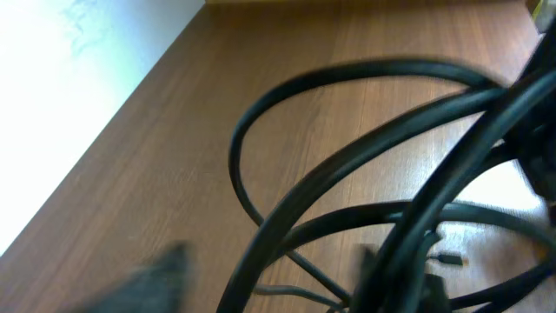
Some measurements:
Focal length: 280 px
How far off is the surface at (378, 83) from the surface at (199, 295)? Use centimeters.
approx. 45.7 cm

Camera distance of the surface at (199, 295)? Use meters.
approx. 0.348 m

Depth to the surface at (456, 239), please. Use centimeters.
approx. 33.8 cm

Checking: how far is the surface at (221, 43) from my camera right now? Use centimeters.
approx. 70.3 cm

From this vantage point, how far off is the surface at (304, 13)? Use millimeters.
approx. 728 mm

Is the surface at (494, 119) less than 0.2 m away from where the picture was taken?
yes

